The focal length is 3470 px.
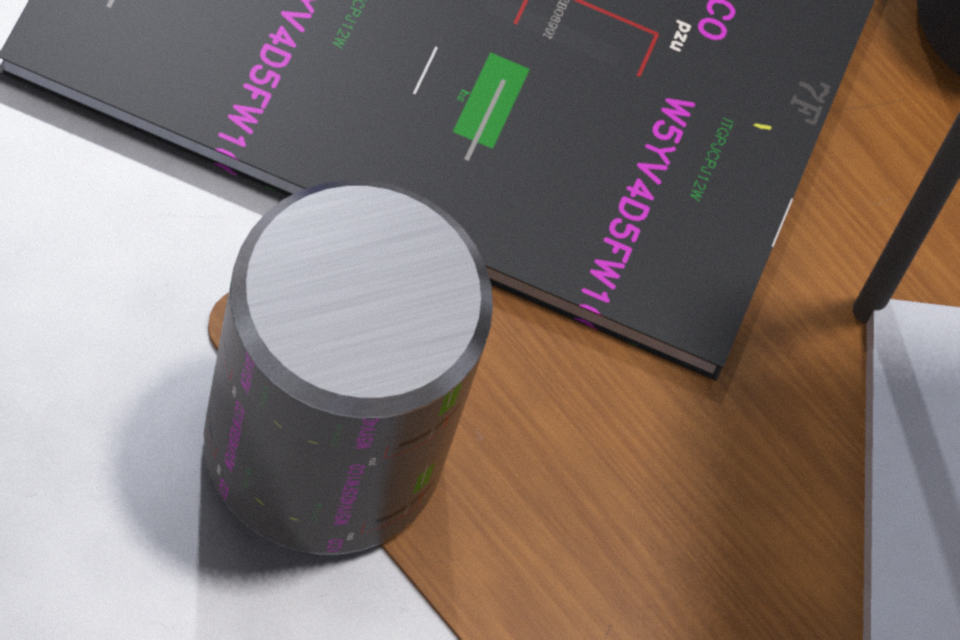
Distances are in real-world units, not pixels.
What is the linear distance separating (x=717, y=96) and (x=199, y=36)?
16.9 cm

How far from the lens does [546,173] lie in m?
1.108

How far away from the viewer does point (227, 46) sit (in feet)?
3.647

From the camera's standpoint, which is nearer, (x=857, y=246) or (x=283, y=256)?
(x=283, y=256)

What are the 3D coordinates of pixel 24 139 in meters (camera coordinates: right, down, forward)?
(-0.144, -0.057, 1.101)

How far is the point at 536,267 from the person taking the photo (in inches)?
43.03

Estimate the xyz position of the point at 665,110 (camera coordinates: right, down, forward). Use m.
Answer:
(0.060, -0.068, 1.125)

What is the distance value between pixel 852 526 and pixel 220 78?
0.245 m

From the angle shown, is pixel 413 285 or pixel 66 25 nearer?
pixel 413 285

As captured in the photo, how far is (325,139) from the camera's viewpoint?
1.102 metres

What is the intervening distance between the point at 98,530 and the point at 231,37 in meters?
0.171

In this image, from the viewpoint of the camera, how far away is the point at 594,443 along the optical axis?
1081 millimetres

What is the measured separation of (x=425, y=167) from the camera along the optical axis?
3.618 ft

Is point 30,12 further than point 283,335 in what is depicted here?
Yes

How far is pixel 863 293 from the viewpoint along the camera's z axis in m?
1.102

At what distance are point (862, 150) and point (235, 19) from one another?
0.210 meters

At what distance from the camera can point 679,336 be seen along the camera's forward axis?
1090mm
